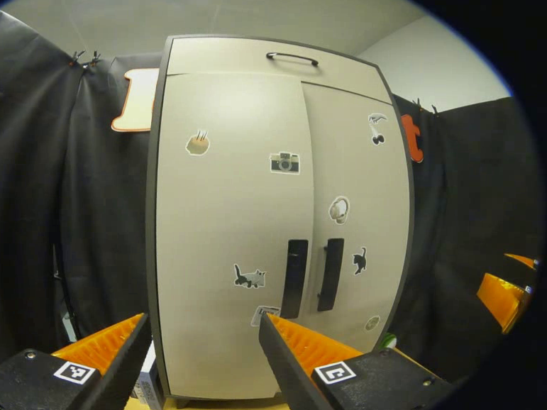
The camera sees the beige two-door cabinet @ (244, 243) at a depth of 13.0 in.
The camera sees pixel (242, 325) at a depth of 13.0 in.
The camera sees pixel (262, 108) at a depth of 13.6 in.
The camera sees pixel (395, 172) at a depth of 17.3 in.
The camera sees pixel (265, 77) at a depth of 13.8 in.
The camera sees pixel (212, 364) at a depth of 12.5 in.
